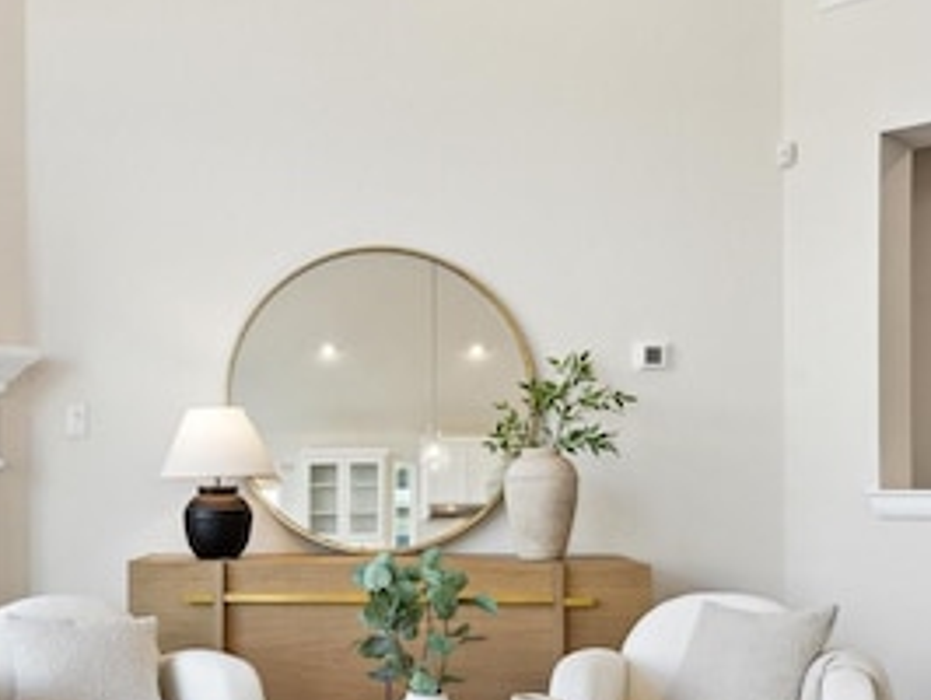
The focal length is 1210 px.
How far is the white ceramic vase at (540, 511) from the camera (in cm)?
396.5
